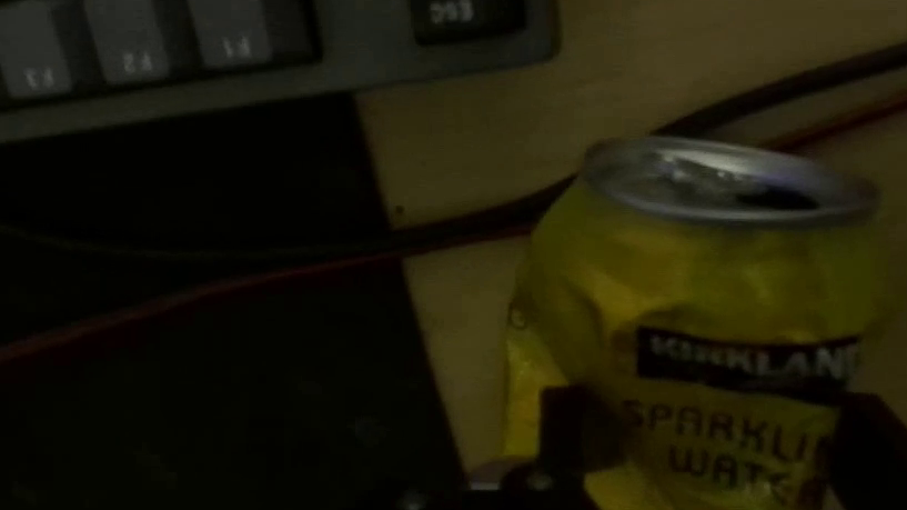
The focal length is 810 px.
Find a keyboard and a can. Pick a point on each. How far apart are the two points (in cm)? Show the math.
Keyboard: at (38, 37), depth ≈ 13.9 cm
Can: at (698, 292), depth ≈ 13.8 cm
Offset in the image plane ≈ 12.0 cm
Depth offset = 13.9 − 13.8 = 0.1 cm
Straight-line distance = √(offset in the image plane² + depth offset²) = √(12.0² + 0.1²) = 12.0 cm
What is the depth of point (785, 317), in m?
0.139
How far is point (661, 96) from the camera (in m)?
0.171
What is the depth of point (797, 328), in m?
0.140
